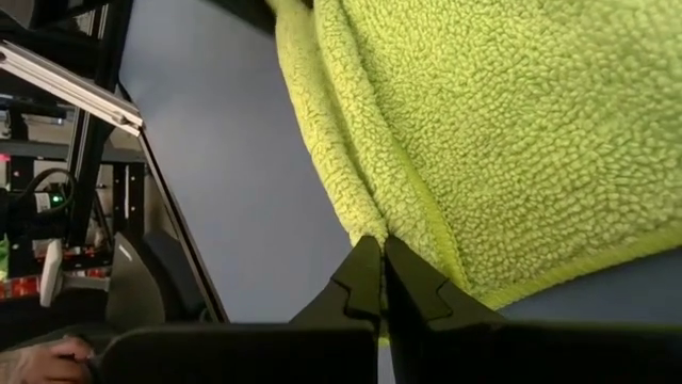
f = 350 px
Operator check: the towel located at <488, 108> left or right of TCP?
right
In gripper-forward terms, how far away is the towel located at <488, 108> from the tips? [inches]
around 0.3 in
